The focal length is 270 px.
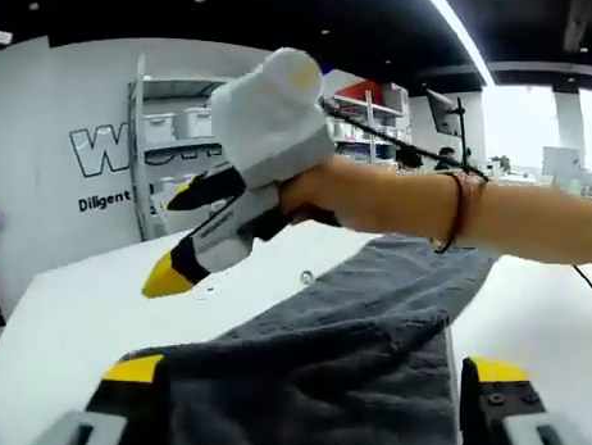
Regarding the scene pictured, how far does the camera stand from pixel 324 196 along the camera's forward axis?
0.193 meters

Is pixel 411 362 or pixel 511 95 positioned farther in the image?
pixel 511 95

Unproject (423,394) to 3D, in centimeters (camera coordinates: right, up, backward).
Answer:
(10.1, -14.1, -17.0)

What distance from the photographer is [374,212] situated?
19.1 centimetres

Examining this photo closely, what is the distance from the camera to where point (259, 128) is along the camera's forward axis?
0.522 ft

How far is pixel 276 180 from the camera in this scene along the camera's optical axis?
7.37 inches

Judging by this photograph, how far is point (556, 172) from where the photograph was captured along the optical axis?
3.160 meters

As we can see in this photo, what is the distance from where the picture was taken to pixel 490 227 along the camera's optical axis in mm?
176

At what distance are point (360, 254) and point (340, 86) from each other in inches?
159.92

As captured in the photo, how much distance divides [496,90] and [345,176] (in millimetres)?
6121

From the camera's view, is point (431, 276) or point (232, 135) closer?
point (232, 135)

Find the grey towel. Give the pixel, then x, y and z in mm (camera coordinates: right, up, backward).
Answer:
(320, 390), at (17, -137, -189)

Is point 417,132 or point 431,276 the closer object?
point 431,276

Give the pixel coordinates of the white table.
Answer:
(65, 314)

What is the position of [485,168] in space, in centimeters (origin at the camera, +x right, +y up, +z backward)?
(255.7, 79.0, -299.1)

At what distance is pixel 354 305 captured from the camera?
330 millimetres

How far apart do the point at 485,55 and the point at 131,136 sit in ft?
16.940

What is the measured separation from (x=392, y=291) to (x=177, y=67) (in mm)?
2969

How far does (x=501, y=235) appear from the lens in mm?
174
